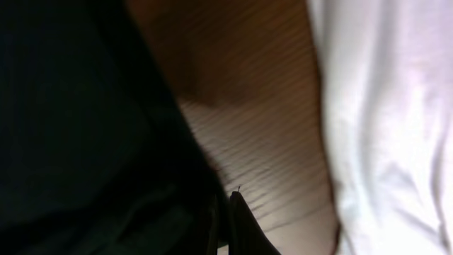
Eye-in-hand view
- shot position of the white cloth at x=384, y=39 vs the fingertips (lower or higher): higher
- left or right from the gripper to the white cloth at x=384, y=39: right
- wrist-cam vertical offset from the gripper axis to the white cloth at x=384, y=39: up: 63 millimetres
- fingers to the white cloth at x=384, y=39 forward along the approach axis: 64 millimetres
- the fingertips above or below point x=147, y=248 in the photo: above
